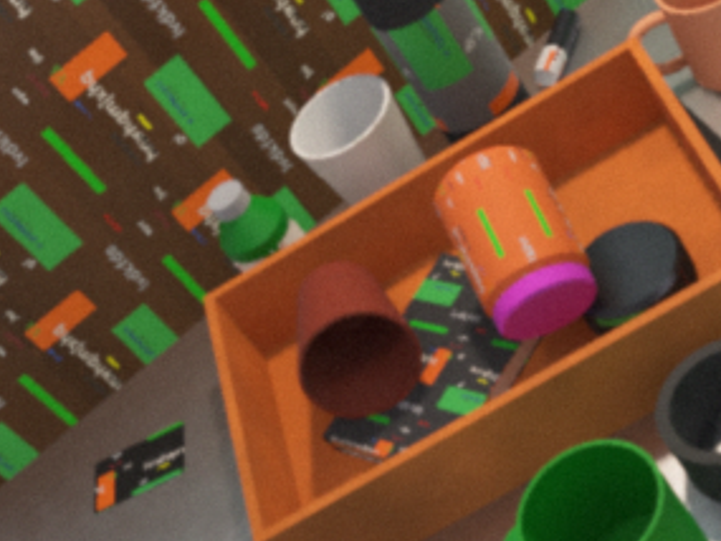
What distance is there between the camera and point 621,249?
102.8cm

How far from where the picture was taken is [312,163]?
1.155 meters

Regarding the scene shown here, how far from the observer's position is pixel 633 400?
96.3cm

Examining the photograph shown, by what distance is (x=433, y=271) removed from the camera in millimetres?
1141

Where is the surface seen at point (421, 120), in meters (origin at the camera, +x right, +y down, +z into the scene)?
(0.069, -0.168, 1.710)

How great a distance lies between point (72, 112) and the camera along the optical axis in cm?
153.8

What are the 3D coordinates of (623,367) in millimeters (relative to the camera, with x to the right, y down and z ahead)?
(166, 61, 942)

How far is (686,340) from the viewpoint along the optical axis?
3.079 ft

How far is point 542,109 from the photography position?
1120mm

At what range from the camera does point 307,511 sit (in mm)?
969

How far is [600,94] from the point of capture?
1.122m
